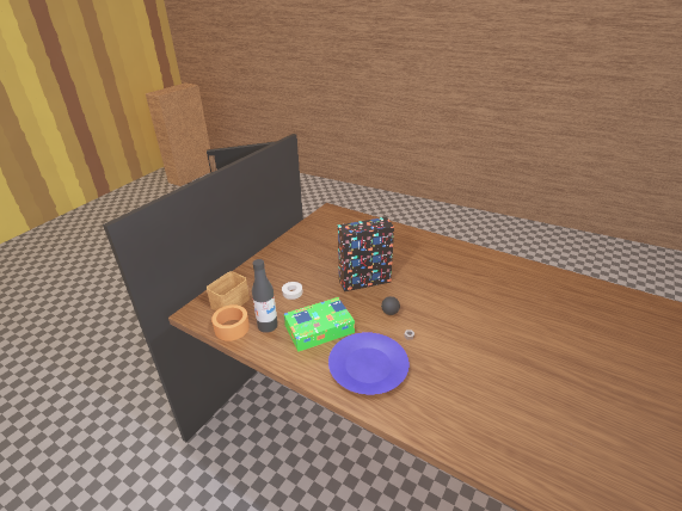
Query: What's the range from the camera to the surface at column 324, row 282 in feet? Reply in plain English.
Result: Around 4.8ft.
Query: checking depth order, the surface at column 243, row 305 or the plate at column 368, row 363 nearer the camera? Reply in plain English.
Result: The plate at column 368, row 363, I think.
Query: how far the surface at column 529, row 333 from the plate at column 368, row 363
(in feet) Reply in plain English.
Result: Roughly 1.6ft.
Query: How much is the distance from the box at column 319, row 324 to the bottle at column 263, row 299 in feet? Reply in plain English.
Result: Roughly 0.6ft in a straight line.
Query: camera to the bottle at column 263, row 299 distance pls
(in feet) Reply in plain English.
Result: About 3.9ft from the camera.
